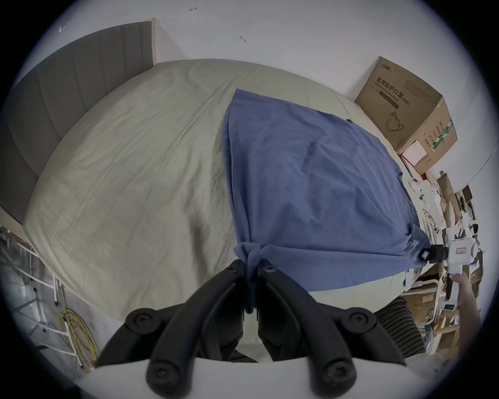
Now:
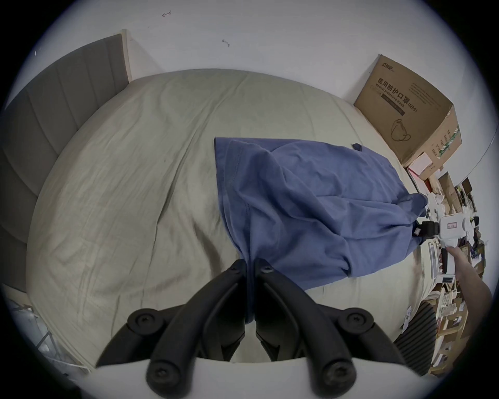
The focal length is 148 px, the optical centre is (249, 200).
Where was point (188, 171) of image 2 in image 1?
[213, 109]
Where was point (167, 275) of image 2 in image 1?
[188, 158]
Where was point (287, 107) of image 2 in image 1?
[290, 89]
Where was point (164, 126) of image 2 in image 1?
[194, 88]
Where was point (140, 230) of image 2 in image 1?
[172, 135]
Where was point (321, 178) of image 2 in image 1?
[311, 125]
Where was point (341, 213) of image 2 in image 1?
[326, 145]
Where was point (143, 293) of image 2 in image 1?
[162, 171]
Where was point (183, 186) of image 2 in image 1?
[210, 116]
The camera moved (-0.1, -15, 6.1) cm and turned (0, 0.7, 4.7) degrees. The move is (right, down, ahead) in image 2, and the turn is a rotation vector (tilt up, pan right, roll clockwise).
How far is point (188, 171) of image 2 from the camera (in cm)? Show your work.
Match in image 1: (213, 109)
Lens distortion: too large to triangulate
Depth ≈ 22.6 cm
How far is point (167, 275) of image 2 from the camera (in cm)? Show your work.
Match in image 1: (188, 158)
Lens distortion: too large to triangulate
Depth ≈ 15.0 cm
